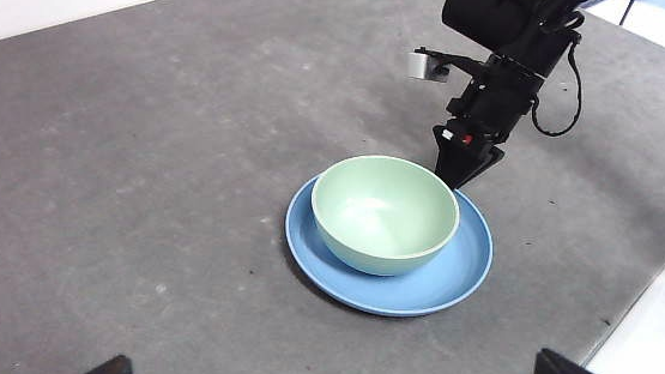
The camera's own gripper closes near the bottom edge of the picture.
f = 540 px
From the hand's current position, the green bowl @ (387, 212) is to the right.
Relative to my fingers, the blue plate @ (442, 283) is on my right.
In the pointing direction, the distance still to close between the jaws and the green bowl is four hundred twenty-six millimetres.
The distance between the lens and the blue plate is five hundred three millimetres.
